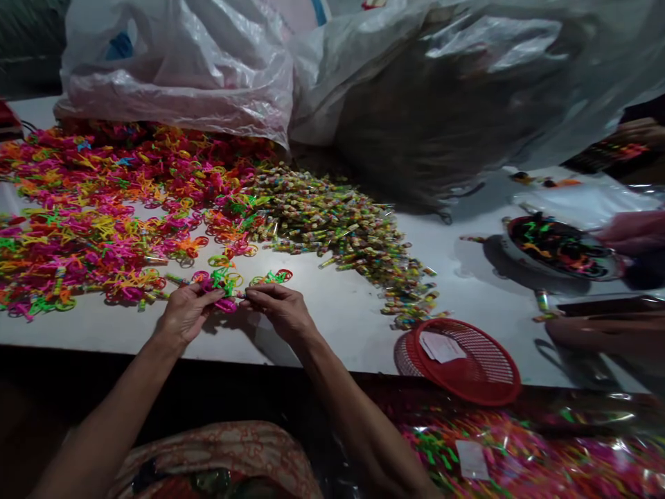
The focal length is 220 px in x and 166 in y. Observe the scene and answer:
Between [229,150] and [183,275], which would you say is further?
[229,150]

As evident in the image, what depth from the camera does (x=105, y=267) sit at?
0.830 ft

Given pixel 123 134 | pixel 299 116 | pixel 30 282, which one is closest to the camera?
pixel 30 282

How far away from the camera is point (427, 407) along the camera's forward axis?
0.54 meters

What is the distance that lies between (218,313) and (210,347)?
0.07 metres

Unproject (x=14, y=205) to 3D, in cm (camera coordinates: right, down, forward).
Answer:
(-65.5, -13.2, 24.3)

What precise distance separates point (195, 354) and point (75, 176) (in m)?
0.58

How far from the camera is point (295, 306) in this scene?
0.32m

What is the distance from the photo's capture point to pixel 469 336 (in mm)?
491

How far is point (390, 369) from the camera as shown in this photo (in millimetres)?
412

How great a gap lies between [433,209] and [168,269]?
67.9cm

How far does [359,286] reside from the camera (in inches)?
19.45

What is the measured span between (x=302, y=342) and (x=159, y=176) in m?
0.56

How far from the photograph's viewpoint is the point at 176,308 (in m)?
0.22

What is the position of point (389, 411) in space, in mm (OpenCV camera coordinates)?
(96, 423, 520)

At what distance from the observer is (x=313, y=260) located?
0.48m

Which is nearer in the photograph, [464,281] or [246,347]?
[246,347]

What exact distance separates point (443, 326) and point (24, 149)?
109.5cm

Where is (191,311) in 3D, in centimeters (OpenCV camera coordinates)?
(-16.3, 10.5, 22.9)

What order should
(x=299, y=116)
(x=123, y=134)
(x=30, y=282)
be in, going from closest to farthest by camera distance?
(x=30, y=282) → (x=123, y=134) → (x=299, y=116)

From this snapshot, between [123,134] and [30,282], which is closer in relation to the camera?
[30,282]

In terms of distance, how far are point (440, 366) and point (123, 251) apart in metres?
0.57

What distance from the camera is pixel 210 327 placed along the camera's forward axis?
12.17 inches
